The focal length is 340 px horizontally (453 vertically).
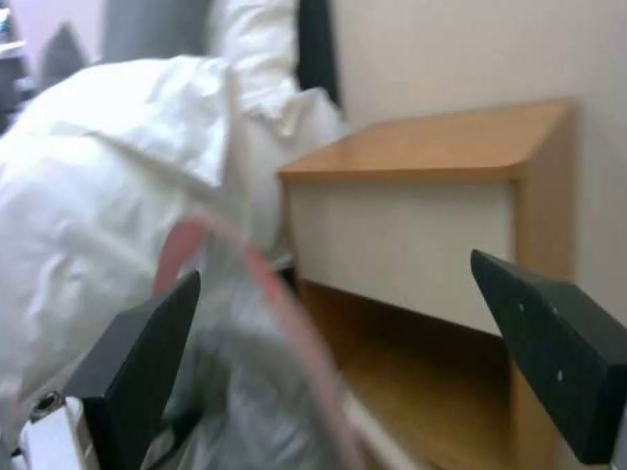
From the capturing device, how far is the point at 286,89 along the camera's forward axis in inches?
28.69

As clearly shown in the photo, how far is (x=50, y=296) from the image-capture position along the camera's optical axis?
1.323ft

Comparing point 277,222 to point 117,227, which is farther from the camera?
point 277,222

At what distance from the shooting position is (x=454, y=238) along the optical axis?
41.8cm

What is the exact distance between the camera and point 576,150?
58.4cm

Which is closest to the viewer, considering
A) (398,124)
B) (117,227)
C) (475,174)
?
(475,174)

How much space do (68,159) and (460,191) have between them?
50.3 cm

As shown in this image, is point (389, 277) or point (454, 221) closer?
point (454, 221)

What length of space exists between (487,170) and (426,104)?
42.6 cm

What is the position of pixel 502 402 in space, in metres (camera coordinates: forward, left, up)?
(0.608, -0.345, -0.229)

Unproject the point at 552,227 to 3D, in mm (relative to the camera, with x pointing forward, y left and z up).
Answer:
(470, -336, 8)

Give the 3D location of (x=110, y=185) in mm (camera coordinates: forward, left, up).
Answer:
(449, 276, 50)

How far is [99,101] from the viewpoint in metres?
0.464

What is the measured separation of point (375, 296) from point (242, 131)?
278mm

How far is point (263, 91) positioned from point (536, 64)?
51.4 centimetres

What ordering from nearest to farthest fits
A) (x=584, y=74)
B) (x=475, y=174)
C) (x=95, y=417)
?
1. (x=95, y=417)
2. (x=475, y=174)
3. (x=584, y=74)

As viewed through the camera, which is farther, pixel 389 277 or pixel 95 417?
pixel 389 277

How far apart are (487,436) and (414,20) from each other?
24.42 inches

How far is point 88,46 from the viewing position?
123.5cm

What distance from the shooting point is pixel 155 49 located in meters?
0.641

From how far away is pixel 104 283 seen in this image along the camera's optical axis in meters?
0.442

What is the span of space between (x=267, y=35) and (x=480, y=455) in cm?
73.5

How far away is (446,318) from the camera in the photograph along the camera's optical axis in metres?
0.459
